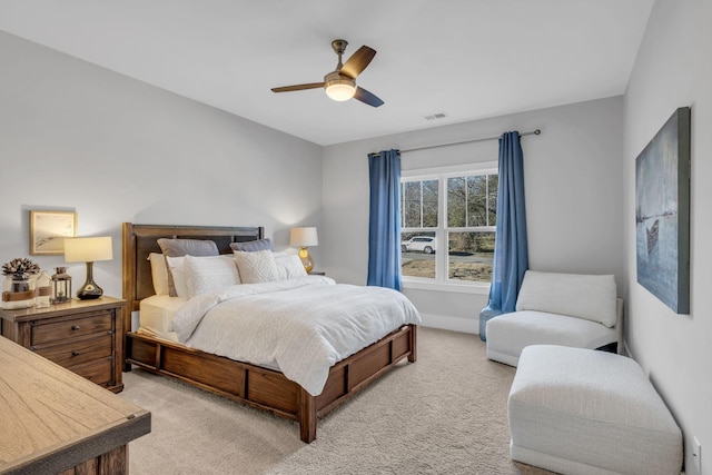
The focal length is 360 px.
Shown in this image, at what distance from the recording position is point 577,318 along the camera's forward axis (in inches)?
138

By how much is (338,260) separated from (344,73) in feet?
11.5

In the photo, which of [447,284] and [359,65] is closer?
[359,65]

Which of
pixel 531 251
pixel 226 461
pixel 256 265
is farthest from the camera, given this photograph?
pixel 531 251

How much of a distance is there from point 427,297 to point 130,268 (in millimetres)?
3536

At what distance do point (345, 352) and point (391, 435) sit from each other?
0.59 m

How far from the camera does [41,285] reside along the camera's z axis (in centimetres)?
263

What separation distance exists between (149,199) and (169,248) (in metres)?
0.56

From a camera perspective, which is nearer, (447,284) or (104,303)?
(104,303)

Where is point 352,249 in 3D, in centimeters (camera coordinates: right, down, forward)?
(-6, 19, 563)

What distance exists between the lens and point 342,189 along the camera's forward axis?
18.7 ft

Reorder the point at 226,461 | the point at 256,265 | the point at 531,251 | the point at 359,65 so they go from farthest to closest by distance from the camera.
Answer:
1. the point at 531,251
2. the point at 256,265
3. the point at 359,65
4. the point at 226,461

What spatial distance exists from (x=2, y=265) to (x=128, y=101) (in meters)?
1.70

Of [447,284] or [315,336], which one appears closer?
[315,336]

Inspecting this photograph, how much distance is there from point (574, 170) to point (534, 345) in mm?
2154

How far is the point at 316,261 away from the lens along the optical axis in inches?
228

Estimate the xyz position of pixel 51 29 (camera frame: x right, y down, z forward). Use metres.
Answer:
(-2.18, -1.49, 2.61)

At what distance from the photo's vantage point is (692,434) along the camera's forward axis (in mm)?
1550

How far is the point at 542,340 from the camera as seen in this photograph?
3.16 metres

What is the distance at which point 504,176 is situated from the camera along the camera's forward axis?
433cm

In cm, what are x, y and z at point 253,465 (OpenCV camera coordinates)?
(-57, 127, 203)

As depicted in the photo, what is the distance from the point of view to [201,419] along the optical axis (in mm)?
2484

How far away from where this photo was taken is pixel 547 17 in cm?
245
